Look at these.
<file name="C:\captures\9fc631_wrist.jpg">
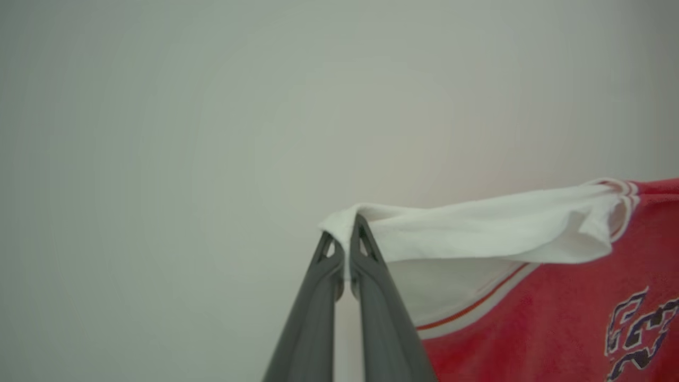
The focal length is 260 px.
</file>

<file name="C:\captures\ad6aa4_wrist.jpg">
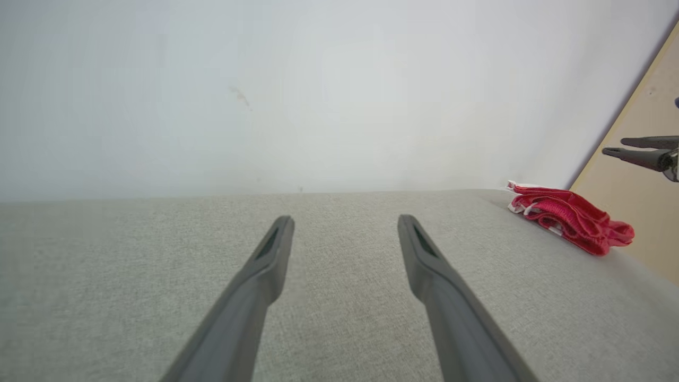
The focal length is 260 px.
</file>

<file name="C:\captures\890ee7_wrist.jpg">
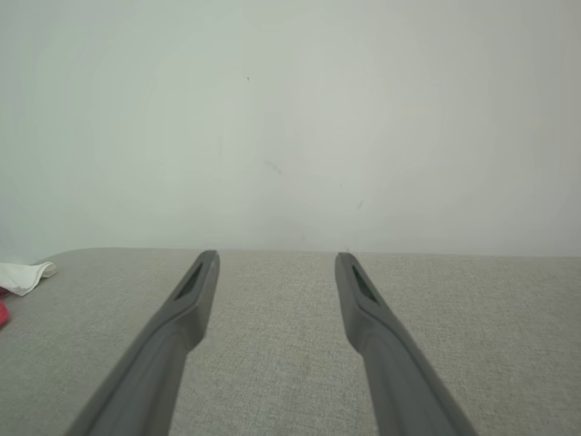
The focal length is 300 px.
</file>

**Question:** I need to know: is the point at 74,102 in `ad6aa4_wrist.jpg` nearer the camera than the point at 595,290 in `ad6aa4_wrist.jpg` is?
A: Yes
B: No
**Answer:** B

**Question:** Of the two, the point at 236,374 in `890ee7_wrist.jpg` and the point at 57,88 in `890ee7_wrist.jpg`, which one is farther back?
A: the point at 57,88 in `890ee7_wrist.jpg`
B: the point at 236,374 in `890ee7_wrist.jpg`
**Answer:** A

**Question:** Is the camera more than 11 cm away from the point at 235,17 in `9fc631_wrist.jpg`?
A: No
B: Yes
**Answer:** B

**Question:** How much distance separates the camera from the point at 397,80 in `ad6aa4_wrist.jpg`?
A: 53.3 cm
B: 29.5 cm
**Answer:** A

